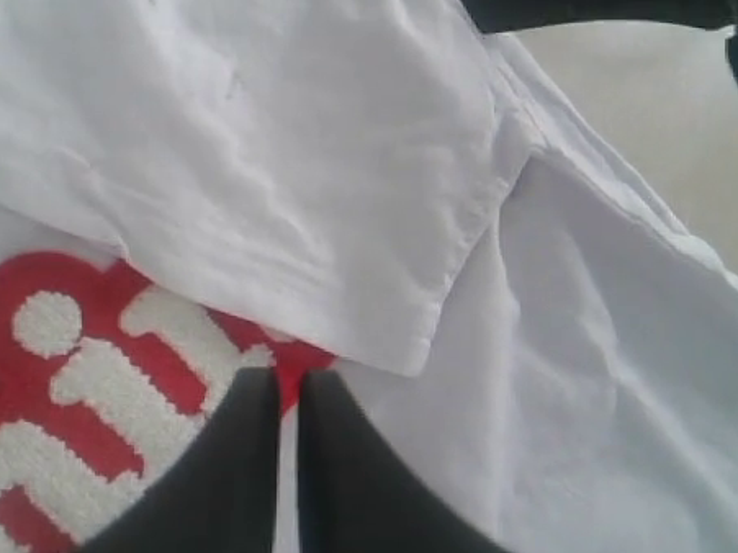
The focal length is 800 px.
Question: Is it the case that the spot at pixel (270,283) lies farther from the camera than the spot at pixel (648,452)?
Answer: No.

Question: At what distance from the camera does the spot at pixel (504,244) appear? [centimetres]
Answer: 28.5 centimetres.

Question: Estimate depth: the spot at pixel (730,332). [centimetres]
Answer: 33.9 centimetres.

